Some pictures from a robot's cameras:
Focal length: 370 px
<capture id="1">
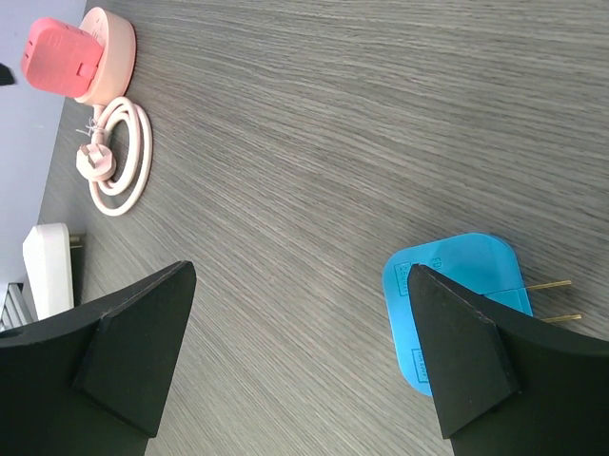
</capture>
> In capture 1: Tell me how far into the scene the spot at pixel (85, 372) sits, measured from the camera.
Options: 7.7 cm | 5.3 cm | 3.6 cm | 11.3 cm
7.7 cm
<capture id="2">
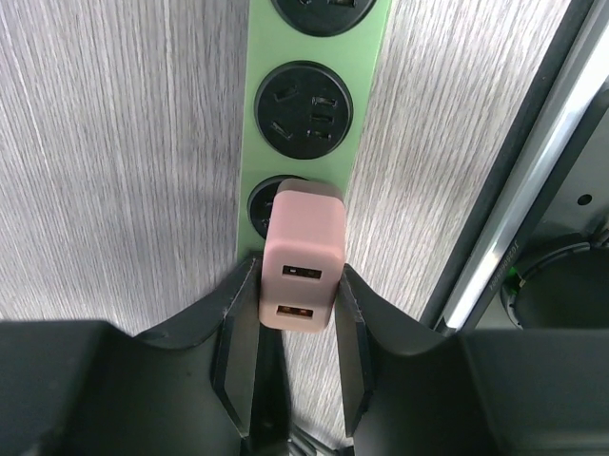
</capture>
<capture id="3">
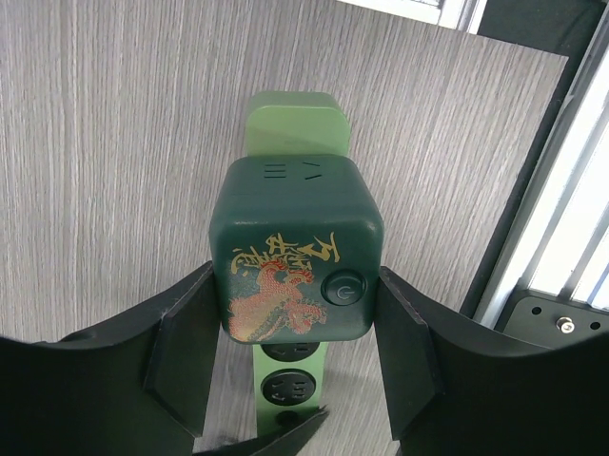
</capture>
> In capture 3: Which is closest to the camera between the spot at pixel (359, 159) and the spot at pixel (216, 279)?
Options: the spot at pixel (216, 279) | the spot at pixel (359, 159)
the spot at pixel (216, 279)
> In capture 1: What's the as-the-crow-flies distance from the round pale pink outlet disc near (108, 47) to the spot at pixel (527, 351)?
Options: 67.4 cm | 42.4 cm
42.4 cm
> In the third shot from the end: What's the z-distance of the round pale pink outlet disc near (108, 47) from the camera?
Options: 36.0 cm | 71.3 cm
36.0 cm
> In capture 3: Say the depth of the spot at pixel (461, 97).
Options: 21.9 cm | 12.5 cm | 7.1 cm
21.9 cm
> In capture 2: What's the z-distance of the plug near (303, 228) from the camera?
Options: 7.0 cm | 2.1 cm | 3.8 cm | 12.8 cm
12.8 cm
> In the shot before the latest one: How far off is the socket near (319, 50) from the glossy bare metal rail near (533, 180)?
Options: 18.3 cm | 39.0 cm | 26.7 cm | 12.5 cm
12.5 cm
